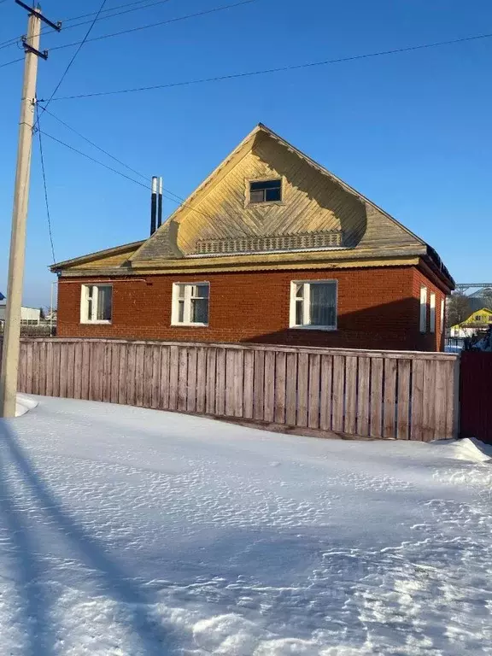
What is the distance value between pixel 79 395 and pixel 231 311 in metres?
5.98

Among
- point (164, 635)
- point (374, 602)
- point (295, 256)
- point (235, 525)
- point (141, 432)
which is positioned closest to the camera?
point (164, 635)

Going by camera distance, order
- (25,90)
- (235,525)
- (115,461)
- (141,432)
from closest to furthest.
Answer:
(235,525), (115,461), (141,432), (25,90)

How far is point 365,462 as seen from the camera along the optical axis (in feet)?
20.3

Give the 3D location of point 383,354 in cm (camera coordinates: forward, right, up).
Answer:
(743, 200, -38)

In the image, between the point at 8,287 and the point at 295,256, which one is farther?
the point at 295,256

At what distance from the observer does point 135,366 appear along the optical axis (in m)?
9.17

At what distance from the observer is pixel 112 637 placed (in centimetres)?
229

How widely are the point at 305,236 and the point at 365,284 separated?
2.38 metres

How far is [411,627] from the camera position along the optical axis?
8.21 ft

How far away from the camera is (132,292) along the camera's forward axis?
16.2 meters

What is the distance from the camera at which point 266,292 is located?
46.1 ft

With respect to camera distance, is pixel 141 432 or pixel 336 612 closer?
pixel 336 612

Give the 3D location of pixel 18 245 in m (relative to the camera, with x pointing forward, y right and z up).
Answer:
(8.18, -3.65, 1.32)

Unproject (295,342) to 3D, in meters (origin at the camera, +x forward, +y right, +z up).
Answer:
(13.70, 1.34, -0.38)

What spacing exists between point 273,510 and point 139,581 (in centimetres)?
168

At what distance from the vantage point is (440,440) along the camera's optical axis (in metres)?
7.12

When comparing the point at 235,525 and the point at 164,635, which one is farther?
the point at 235,525

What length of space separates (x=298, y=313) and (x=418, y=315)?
3.12 metres

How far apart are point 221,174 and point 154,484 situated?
12.3 meters

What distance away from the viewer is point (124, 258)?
16.7 metres

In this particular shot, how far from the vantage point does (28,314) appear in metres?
57.9

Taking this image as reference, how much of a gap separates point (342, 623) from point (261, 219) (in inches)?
517
